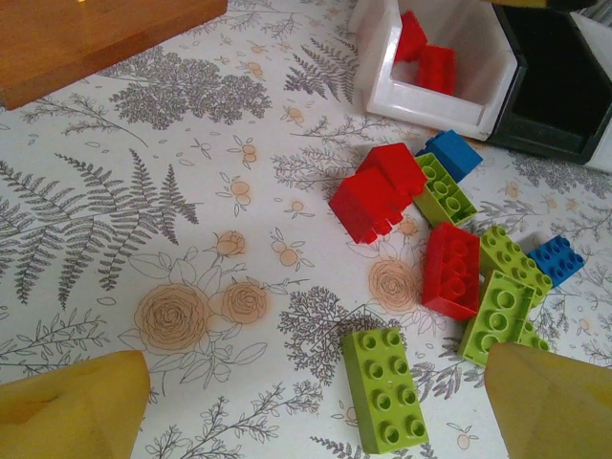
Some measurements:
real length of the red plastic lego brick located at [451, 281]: 67mm
